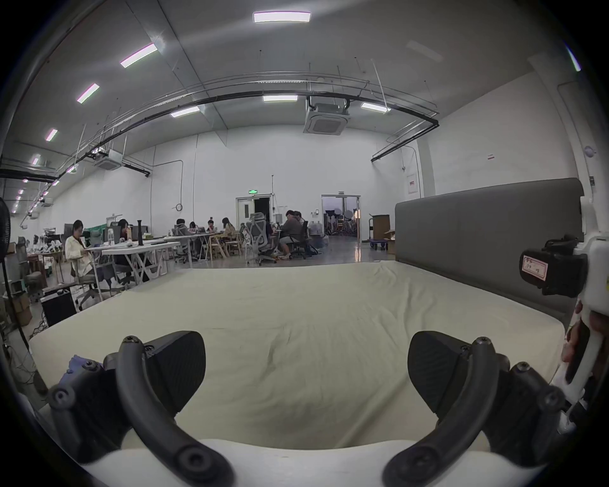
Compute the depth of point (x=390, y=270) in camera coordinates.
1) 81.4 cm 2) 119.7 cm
2
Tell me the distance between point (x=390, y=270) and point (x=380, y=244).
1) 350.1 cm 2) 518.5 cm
2
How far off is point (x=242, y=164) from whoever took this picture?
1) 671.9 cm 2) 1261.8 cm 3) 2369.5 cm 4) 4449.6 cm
1
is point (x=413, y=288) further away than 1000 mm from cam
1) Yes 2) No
2
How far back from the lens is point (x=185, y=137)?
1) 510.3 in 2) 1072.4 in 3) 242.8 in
3
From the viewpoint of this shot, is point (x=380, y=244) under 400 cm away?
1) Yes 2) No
2
